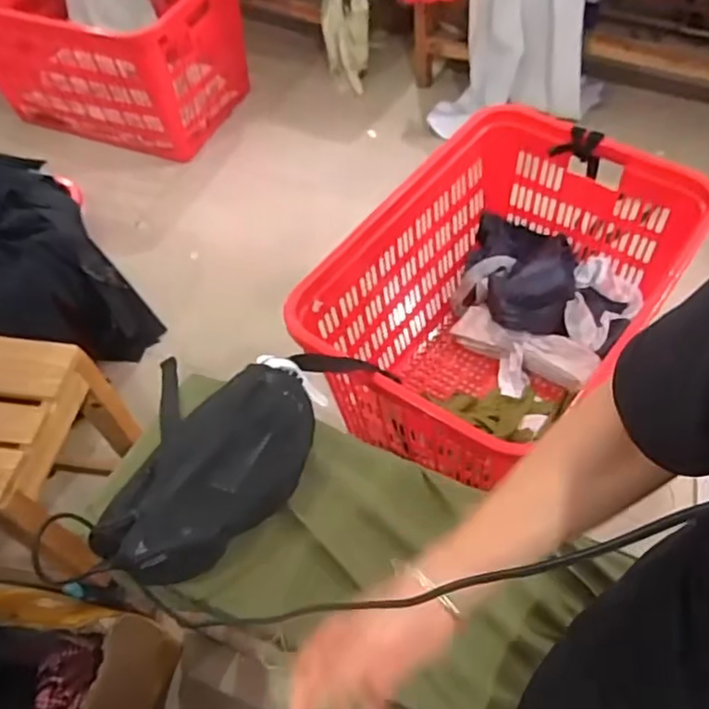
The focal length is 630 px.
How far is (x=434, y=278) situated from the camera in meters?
1.31

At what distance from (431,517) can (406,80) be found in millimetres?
1580

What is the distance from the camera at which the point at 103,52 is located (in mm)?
1507

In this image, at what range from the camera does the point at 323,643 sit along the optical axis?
0.42m

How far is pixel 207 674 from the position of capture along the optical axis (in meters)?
0.95

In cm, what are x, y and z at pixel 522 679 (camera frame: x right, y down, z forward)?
(15.3, 29.5, 52.3)

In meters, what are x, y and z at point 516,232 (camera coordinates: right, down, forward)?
(0.337, -0.239, 1.335)

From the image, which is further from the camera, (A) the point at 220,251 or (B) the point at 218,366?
(A) the point at 220,251

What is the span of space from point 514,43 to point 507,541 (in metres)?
1.51

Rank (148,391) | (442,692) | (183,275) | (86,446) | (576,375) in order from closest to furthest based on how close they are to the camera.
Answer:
(442,692), (86,446), (576,375), (148,391), (183,275)

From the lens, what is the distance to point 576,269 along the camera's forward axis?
4.132 feet

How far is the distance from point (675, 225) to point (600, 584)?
0.78 meters

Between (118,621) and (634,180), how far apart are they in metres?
1.09

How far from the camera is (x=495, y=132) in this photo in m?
1.23

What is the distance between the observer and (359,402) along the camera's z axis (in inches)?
40.87

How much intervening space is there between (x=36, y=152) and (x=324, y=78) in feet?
2.69

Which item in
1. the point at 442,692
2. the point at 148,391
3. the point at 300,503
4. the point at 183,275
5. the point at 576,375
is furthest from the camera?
the point at 183,275

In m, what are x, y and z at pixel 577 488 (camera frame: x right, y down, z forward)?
(0.146, 0.088, 0.395)

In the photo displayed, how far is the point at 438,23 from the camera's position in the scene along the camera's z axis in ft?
5.95

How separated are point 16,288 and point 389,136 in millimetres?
974

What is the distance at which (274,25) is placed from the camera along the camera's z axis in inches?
79.60

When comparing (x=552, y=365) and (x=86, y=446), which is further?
(x=552, y=365)

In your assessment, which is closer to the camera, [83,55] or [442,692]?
[442,692]
